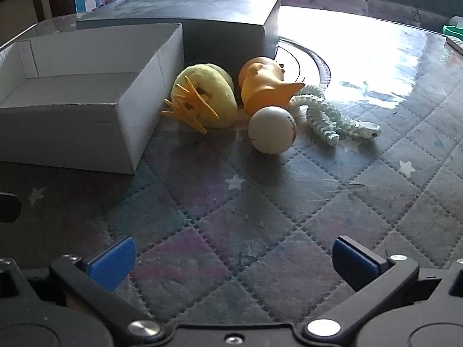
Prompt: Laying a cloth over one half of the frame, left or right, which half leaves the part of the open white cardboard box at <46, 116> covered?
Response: Left.

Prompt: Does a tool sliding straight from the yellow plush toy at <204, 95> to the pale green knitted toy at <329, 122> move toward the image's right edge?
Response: Yes.

